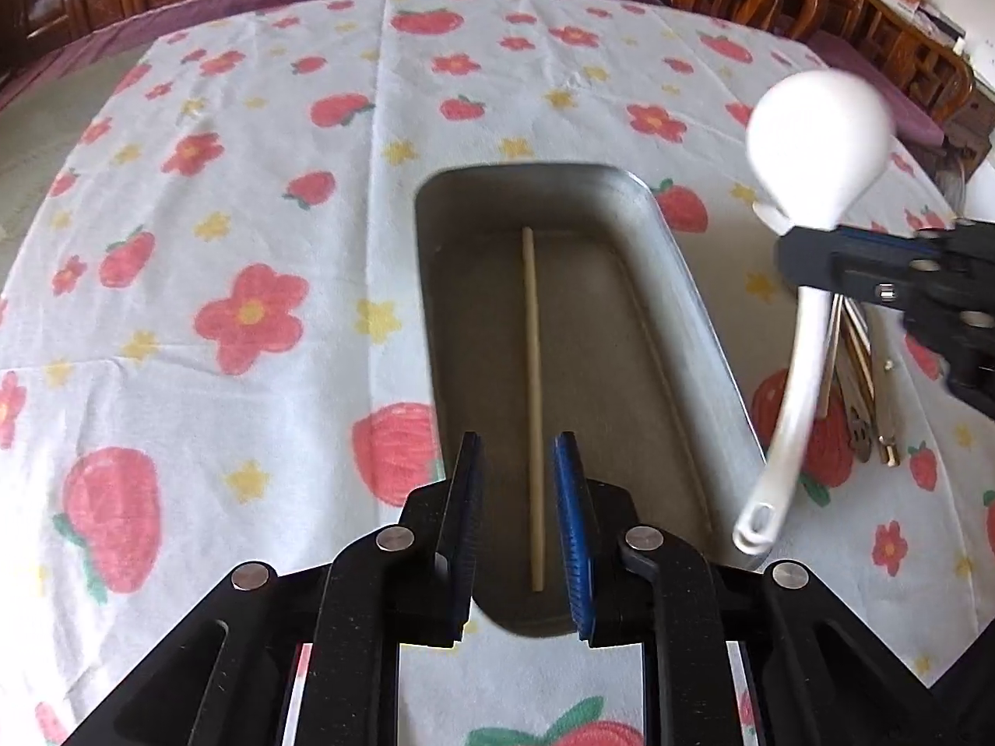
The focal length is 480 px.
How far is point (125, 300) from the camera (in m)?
0.23
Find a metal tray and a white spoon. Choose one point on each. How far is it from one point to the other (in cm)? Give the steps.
Metal tray: at (635, 369), depth ≈ 24.3 cm
White spoon: at (821, 130), depth ≈ 11.8 cm
Offset across the image ≈ 9.0 cm
Depth offset = 24.3 − 11.8 = 12.5 cm
Total distance = √(offset across the image² + depth offset²) = √(9.0² + 12.5²) = 15.4 cm
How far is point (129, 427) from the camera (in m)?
0.19
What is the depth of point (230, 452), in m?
0.19
